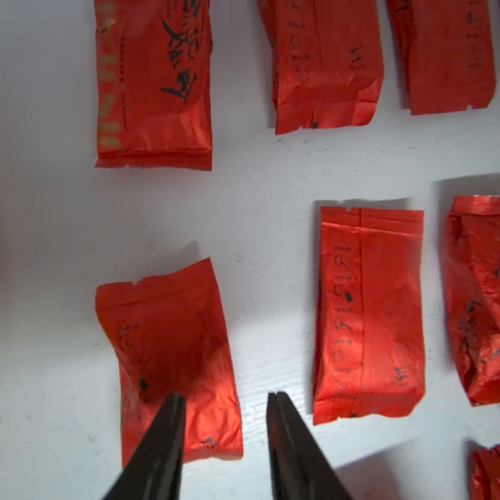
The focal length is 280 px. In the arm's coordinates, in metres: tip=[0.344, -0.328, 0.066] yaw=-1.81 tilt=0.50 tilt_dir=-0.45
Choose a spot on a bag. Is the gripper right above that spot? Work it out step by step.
Bag: at (170, 346)
Spot straight below the gripper: (221, 366)
Gap right in the image ≈ -0.023 m
Gap up in the image ≈ 0.010 m
Image right, in the arm's axes = (cos(yaw), sin(yaw)) = (cos(-1.81), sin(-1.81)) = (-0.237, -0.972)
Image up, in the arm's axes = (-sin(yaw), cos(yaw)) = (0.972, -0.237)
Move = gap right × image right + gap up × image up = -0.023 × (-0.237, -0.972) + 0.010 × (0.972, -0.237) = (0.015, 0.020) m
Target = tip + move = (0.344, -0.328) + (0.015, 0.020) = (0.359, -0.308) m
Distance to move = √(0.015² + 0.020²) = 0.025 m
Lined up (within 0.02 m)? 0.025 ≥ 0.02, so no
